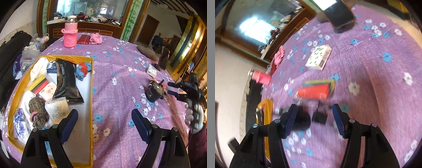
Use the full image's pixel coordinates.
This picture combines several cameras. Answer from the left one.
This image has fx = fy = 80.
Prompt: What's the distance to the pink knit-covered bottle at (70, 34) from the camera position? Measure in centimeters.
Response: I'd estimate 30.8 cm.

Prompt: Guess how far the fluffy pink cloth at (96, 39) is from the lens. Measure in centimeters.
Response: Looks like 43.9 cm.

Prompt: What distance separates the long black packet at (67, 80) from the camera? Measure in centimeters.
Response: Around 17.0 cm.

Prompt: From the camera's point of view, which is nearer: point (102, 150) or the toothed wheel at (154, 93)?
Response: I'd say point (102, 150).

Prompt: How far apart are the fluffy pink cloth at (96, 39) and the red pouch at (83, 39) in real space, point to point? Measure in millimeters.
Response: Close to 83 mm.

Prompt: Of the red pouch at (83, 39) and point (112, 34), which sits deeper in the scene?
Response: My answer is point (112, 34).

